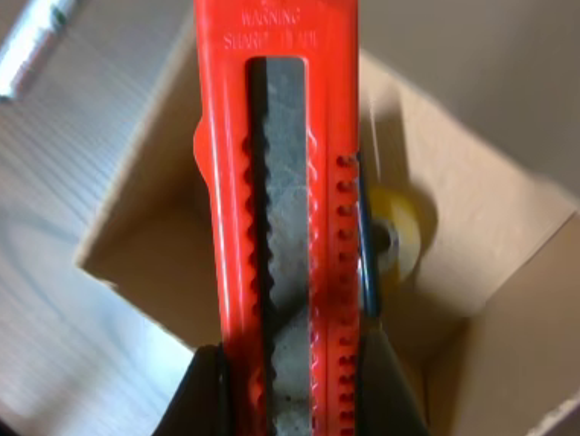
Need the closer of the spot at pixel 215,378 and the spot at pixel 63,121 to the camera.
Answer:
the spot at pixel 215,378
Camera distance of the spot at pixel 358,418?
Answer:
2.5 in
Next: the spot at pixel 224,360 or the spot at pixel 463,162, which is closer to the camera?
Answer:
the spot at pixel 224,360
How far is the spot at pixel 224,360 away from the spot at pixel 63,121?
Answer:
10.7 in
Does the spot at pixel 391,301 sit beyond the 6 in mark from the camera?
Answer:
yep
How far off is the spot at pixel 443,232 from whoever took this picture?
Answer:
10.8 in
